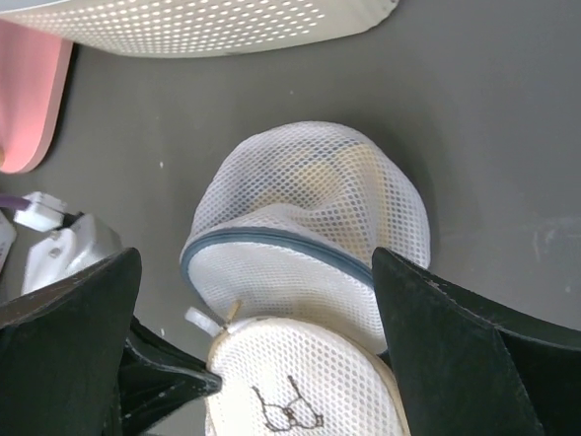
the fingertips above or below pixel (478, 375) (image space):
Above
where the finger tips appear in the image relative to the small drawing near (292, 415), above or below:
Above
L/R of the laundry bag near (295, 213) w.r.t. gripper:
Right
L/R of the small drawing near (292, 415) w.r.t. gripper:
Right
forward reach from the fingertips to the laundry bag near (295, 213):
7.2 cm
